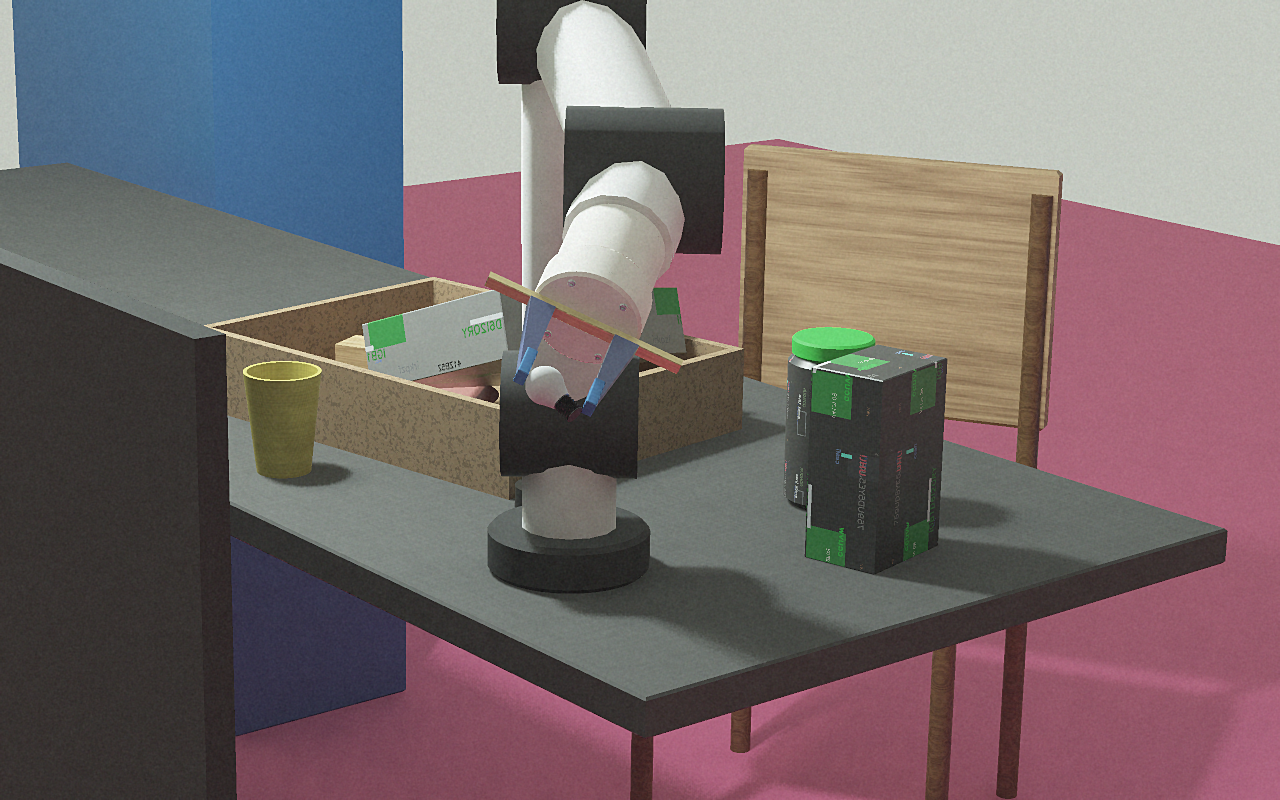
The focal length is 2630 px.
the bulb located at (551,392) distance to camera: 5.0 feet
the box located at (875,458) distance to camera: 6.5 feet
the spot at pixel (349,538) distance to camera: 6.7 feet
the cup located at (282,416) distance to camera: 7.2 feet
